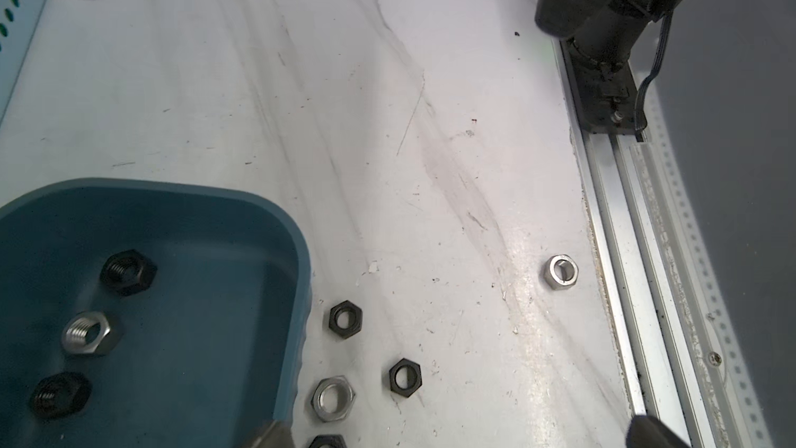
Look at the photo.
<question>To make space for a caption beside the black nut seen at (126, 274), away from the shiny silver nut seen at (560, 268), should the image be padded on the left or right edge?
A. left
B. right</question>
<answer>A. left</answer>
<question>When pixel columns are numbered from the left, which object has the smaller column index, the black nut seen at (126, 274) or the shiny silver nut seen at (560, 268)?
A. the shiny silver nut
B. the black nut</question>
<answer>B. the black nut</answer>
